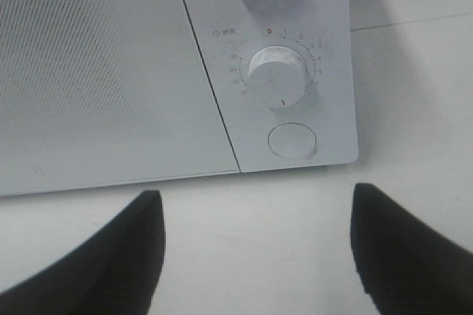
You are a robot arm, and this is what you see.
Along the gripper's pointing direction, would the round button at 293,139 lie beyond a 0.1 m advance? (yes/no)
yes
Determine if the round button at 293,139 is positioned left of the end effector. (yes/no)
no
